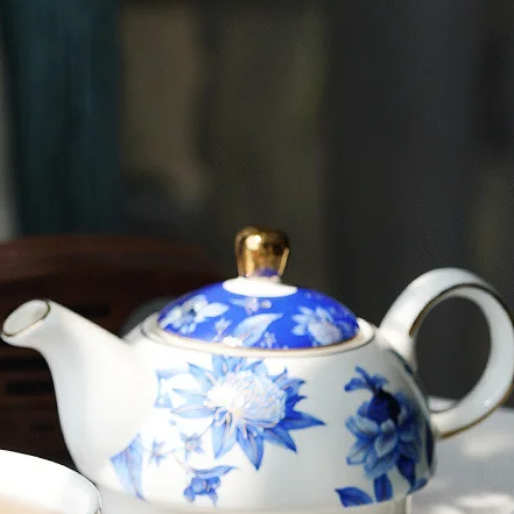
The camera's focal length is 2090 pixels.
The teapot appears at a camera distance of 69.4 cm.
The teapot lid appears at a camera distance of 72.4 cm.
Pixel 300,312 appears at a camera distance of 72.0 cm.
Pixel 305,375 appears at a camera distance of 70.1 cm.
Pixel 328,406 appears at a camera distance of 69.9 cm.
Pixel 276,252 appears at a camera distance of 74.3 cm.
